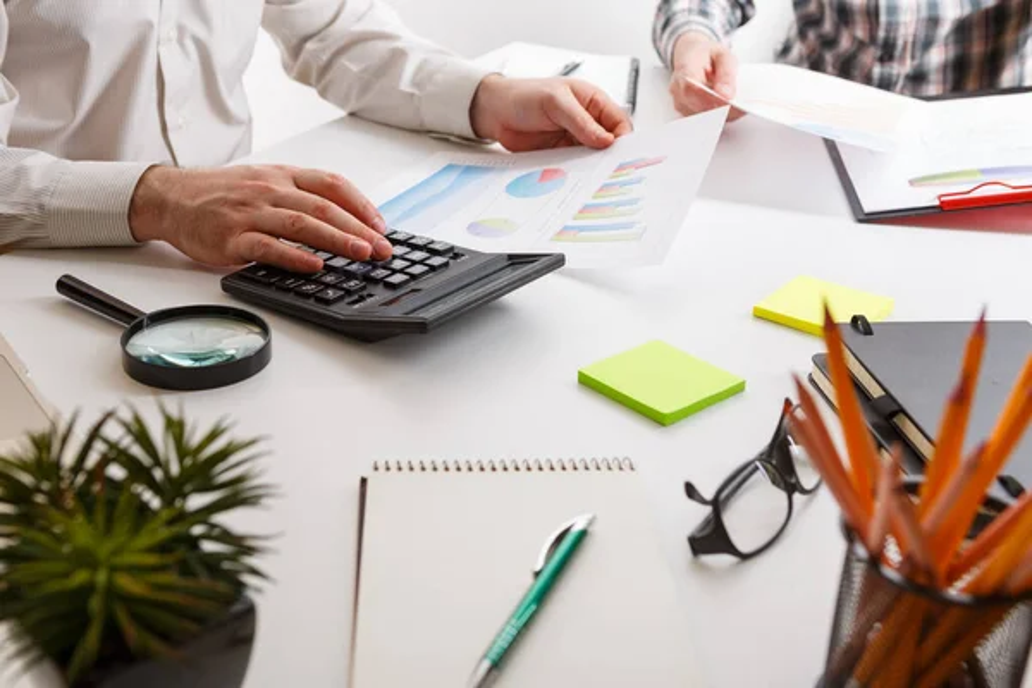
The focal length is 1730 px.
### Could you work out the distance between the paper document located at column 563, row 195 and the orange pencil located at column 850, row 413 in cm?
Best guess: 52 centimeters.

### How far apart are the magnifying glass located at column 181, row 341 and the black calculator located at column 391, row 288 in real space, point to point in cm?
Estimated: 13 centimeters.

